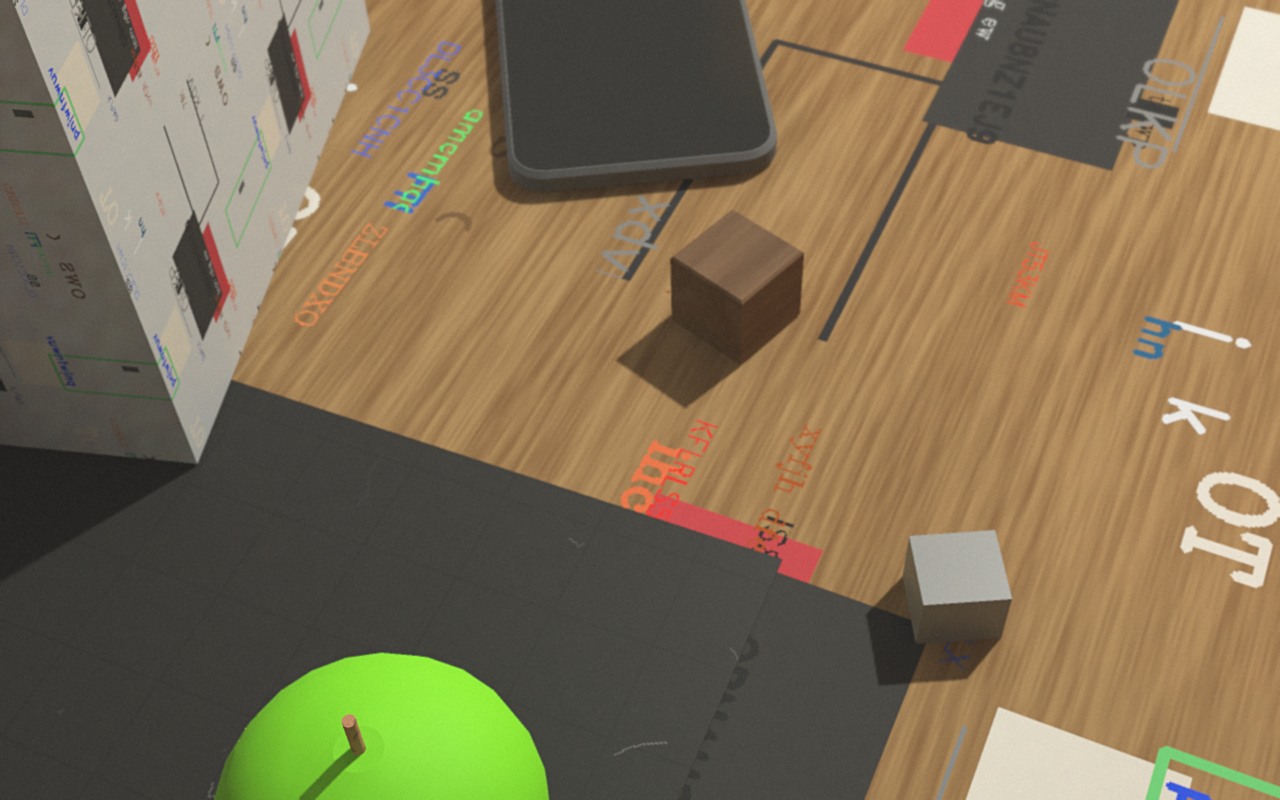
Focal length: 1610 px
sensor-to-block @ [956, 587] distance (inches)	13.7
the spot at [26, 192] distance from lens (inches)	12.9
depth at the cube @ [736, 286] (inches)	15.6
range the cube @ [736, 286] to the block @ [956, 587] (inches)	3.7
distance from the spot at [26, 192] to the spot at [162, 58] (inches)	1.8
